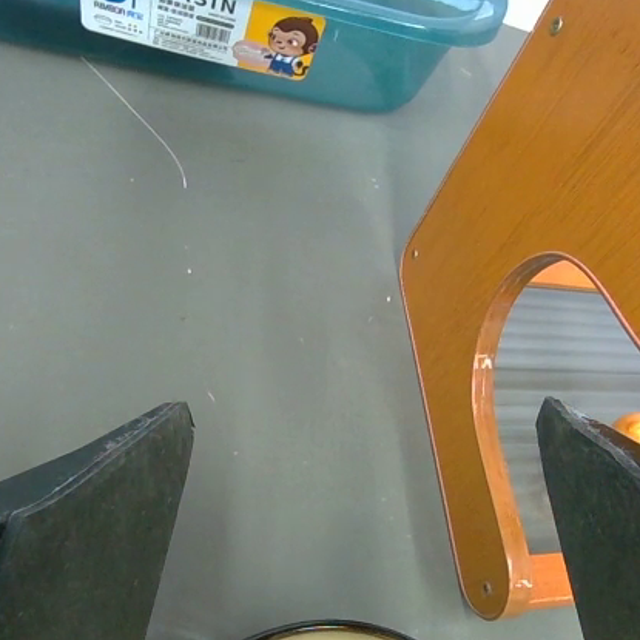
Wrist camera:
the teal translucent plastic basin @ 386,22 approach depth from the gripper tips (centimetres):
25.4
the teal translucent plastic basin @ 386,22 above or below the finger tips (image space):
above
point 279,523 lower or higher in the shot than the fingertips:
lower
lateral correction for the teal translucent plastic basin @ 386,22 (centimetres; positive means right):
1.2
